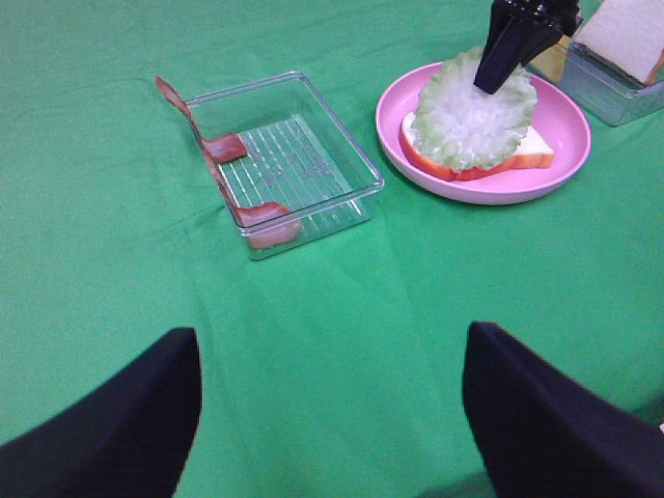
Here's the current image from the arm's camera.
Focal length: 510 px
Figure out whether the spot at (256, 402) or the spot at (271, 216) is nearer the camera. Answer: The spot at (256, 402)
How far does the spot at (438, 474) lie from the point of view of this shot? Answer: About 0.334 m
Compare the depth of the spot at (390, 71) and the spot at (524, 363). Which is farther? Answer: The spot at (390, 71)
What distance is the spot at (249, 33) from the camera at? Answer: About 0.691 m
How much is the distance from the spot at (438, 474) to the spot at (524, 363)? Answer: About 0.275 m
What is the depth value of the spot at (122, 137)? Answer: About 0.551 m
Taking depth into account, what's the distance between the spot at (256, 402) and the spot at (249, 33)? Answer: About 0.507 m
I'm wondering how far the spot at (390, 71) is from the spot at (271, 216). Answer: About 0.277 m
